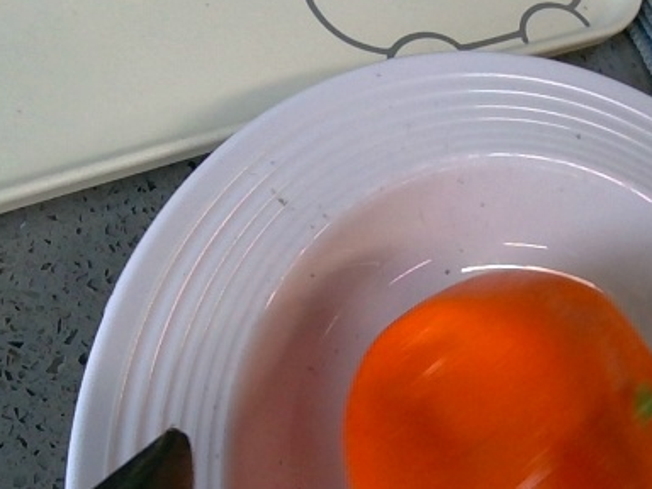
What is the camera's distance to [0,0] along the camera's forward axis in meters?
0.202

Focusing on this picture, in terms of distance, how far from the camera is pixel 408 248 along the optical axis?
18.1cm

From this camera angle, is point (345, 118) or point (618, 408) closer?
point (618, 408)

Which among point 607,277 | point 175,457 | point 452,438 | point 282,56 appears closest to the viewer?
point 175,457

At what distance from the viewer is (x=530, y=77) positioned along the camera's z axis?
0.186m

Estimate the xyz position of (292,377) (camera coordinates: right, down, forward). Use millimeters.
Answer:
(-8, 32, 159)

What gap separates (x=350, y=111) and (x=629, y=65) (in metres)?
0.144

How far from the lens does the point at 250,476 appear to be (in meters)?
0.142

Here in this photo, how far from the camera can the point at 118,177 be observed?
7.29 inches

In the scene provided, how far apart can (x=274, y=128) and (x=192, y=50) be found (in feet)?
0.206

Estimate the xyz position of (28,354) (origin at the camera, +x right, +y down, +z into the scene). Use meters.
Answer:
(-0.071, 0.026, 0.166)

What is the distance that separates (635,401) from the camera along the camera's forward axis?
0.401ft

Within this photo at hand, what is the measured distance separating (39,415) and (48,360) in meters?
0.013

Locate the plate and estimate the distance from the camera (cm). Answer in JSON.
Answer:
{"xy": [165, 352], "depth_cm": 13.8}

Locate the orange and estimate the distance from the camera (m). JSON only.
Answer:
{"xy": [556, 404], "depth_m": 0.119}

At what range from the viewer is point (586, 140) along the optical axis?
0.189 m

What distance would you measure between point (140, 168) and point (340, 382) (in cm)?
7.8

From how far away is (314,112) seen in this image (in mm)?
166

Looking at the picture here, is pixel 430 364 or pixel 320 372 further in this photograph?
pixel 320 372
